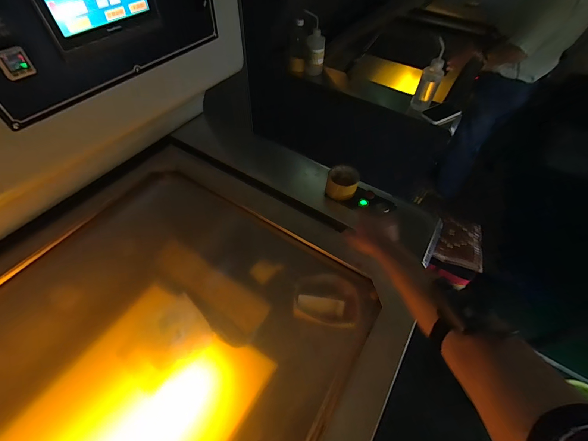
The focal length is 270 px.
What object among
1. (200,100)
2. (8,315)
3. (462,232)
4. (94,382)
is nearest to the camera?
(8,315)

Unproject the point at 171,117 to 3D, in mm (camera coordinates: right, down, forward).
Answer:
(-382, -319, 852)

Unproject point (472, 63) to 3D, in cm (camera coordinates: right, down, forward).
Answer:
(90.9, -79.5, 139.3)

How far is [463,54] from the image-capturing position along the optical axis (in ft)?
4.581

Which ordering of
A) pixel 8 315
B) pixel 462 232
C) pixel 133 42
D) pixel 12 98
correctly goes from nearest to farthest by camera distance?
pixel 12 98 < pixel 133 42 < pixel 8 315 < pixel 462 232

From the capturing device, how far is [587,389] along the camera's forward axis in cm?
129.5

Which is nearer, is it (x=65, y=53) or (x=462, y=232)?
(x=65, y=53)

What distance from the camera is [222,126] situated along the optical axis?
1.045 metres

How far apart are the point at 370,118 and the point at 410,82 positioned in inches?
31.38

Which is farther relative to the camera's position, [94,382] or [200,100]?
[200,100]

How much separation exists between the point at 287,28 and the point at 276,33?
0.048 m

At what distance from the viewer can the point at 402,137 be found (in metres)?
1.209

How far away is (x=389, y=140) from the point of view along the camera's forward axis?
1.273 metres

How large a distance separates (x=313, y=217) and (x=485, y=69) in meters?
1.316

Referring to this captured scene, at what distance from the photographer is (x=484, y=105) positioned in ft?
4.933

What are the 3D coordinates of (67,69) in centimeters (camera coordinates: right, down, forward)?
(-35.0, -23.4, 42.4)

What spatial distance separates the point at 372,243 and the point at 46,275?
85.1 cm

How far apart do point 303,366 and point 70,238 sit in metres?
0.735

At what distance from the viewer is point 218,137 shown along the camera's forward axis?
41.61 inches

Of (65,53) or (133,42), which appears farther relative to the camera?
(133,42)

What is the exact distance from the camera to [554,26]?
3.651 ft

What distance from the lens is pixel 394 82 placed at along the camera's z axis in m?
1.855

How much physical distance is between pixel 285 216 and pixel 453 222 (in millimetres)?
1097
